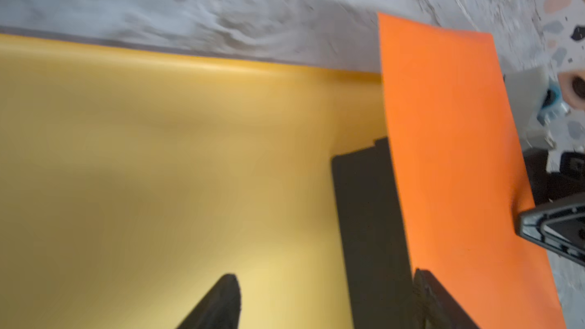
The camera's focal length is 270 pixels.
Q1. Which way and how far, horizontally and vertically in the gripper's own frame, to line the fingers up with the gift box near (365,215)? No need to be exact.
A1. Right: 2 centimetres, down: 3 centimetres.

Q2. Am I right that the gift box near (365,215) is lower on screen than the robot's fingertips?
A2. No.

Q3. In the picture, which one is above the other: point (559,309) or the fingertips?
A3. The fingertips.

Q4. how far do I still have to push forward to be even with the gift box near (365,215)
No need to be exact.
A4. Roughly 6 centimetres.

